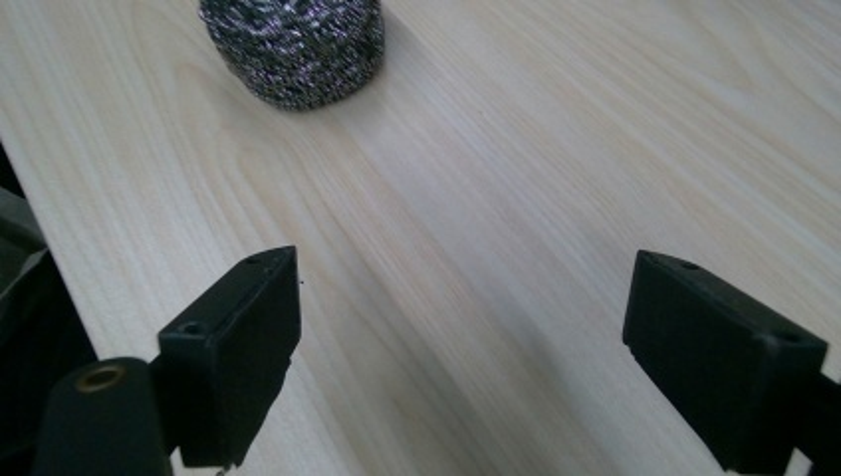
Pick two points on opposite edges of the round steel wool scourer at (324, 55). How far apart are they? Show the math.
Actual span ≈ 5.3 cm
Edge pixels: (223, 55), (381, 55)
Span in the image = 381 - 223 = 158 px
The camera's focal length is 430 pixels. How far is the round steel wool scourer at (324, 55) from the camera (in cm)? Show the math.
Distance from the camera = focal length · actual span / span in the image = 430 · 5.3 / 158 = 14.4 cm
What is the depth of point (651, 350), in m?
0.086
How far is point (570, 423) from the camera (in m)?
0.124
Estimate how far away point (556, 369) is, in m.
0.129
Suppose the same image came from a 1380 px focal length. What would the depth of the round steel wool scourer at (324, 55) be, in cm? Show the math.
Distance from the camera = focal length · actual span / span in the image = 1380 · 5.3 / 158 = 46.3 cm
